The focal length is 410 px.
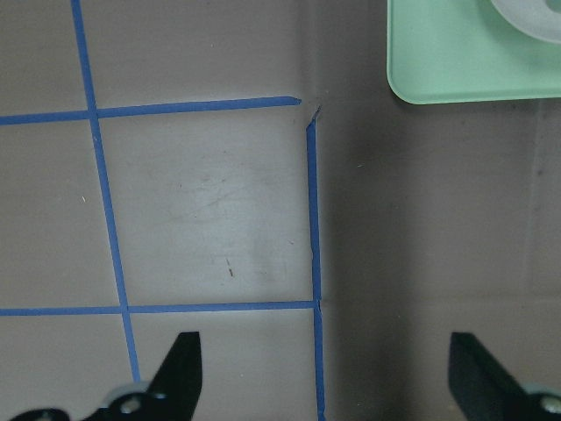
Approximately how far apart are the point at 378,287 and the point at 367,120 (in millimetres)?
196

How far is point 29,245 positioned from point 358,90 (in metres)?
0.431

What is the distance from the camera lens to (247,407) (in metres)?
0.543

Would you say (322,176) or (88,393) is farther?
(88,393)

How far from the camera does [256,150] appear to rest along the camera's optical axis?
0.454 meters

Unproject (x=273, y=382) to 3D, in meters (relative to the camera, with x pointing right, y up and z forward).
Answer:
(-0.018, -0.225, 0.531)

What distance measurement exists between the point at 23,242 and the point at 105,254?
10.3 cm

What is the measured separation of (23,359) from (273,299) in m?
0.350

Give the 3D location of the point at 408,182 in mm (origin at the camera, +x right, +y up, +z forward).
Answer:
(135, 29, 455)

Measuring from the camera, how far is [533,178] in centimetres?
44.6

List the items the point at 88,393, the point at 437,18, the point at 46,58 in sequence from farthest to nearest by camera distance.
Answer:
the point at 88,393, the point at 46,58, the point at 437,18

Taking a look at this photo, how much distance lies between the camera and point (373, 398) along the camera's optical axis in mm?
529

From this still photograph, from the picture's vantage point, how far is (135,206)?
0.479 metres

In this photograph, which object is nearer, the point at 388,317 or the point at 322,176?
the point at 322,176

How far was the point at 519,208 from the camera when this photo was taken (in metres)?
0.456

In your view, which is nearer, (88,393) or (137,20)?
(137,20)

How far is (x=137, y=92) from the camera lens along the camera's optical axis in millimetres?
444

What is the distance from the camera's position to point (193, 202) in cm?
47.3

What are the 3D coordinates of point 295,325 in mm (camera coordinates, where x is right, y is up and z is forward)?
(10, -144, 509)

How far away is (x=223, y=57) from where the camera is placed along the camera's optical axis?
0.430 m

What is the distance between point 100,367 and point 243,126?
1.221 feet

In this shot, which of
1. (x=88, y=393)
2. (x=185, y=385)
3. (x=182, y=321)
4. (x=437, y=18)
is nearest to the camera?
(x=185, y=385)

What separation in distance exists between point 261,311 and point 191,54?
12.06 inches
